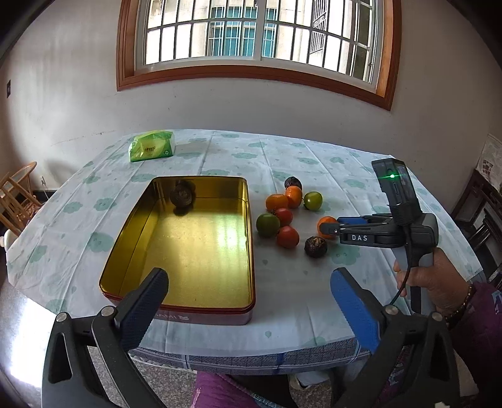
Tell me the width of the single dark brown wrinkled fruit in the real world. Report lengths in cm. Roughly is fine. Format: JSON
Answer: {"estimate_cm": 4}
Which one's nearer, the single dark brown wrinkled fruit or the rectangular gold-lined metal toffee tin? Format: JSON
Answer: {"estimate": "rectangular gold-lined metal toffee tin"}
